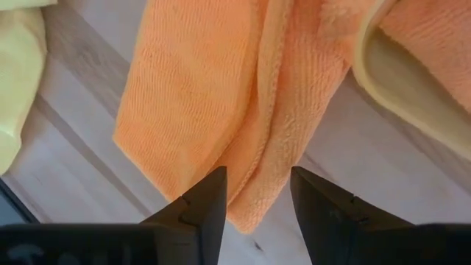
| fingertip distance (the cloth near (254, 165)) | 0.5 inches |
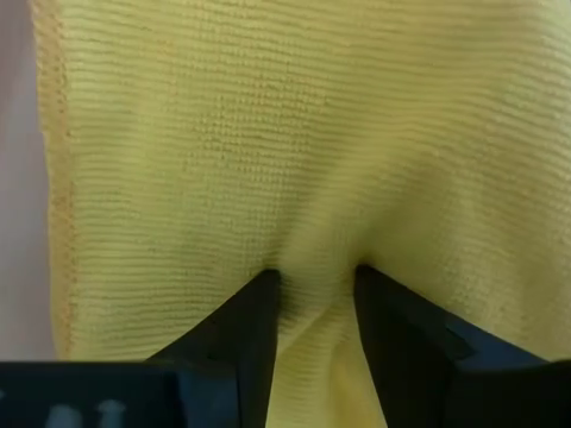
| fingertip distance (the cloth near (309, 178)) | 1.2 inches |
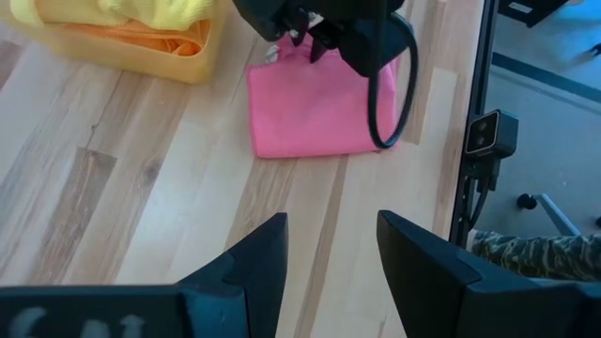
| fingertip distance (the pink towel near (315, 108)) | 9.8 inches |
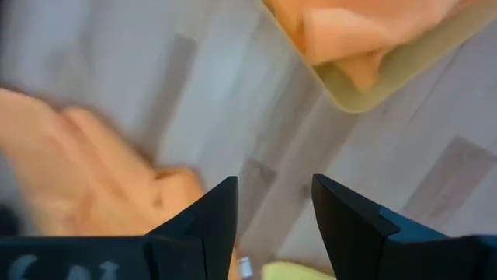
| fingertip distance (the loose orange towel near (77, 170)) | 10.5 inches |
